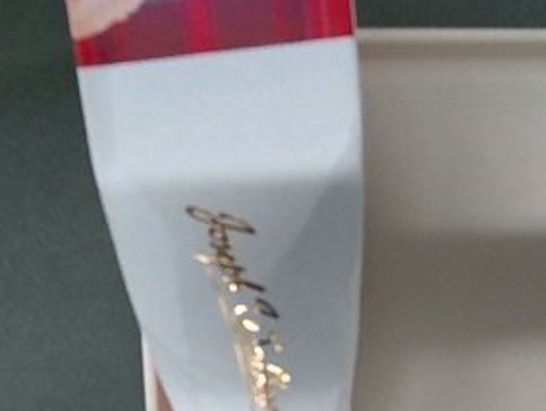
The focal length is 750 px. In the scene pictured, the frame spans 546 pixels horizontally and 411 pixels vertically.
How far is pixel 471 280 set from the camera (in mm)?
206

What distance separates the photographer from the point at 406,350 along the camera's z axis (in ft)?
0.671

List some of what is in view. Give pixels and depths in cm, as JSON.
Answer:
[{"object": "red cookie box", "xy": [234, 253], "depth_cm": 10.6}]

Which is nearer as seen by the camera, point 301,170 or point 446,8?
point 301,170

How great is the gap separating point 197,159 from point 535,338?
13.9 cm

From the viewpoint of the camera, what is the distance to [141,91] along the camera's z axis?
10.3 centimetres

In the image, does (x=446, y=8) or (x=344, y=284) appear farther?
(x=446, y=8)

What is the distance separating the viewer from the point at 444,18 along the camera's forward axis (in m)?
0.211

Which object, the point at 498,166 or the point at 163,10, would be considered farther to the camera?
the point at 498,166

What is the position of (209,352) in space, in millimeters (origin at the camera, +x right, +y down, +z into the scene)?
(-9, 22, 109)

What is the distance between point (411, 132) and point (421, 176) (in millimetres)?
12

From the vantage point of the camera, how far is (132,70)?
10.3 cm

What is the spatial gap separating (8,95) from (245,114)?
0.414 ft

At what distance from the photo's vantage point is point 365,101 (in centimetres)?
20.7

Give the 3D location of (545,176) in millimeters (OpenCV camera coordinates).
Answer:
(76, -8, 207)

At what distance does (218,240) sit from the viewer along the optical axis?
10.5 cm

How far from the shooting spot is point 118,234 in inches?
4.21

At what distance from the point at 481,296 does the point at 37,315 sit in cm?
12.3
